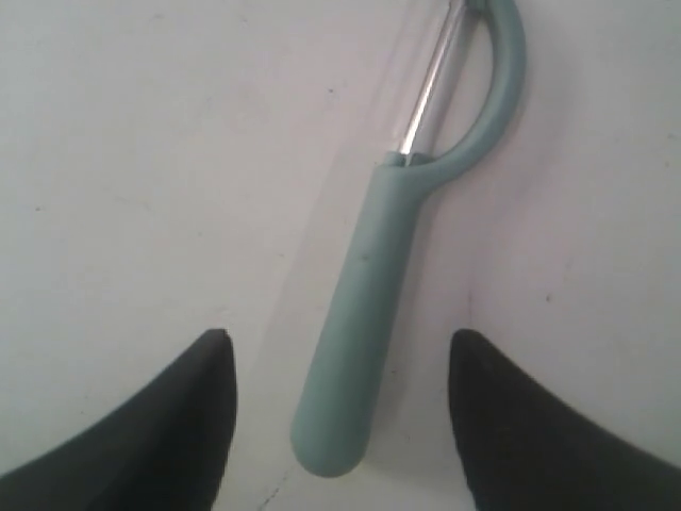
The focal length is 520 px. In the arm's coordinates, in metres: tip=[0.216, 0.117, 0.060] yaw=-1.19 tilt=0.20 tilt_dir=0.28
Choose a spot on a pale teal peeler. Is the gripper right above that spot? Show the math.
Pale teal peeler: at (372, 289)
Where the gripper would land: (331, 316)
Offset right in the picture ≈ 0.013 m
Offset up in the picture ≈ 0.010 m
Picture right, in the arm's axes = (cos(yaw), sin(yaw)) = (cos(-1.19), sin(-1.19)) = (0.372, -0.928)
Picture up, in the arm's axes = (-sin(yaw), cos(yaw)) = (0.928, 0.372)
Move = offset right × picture right + offset up × picture up = 0.013 × (0.372, -0.928) + 0.010 × (0.928, 0.372) = (0.014, -0.008) m
New position = tip + move = (0.216, 0.117) + (0.014, -0.008) = (0.230, 0.109) m
Distance to move = √(0.014² + (-0.008)²) = 0.016 m
Lined up (within 0.02 m)? 0.016 < 0.02, so yes
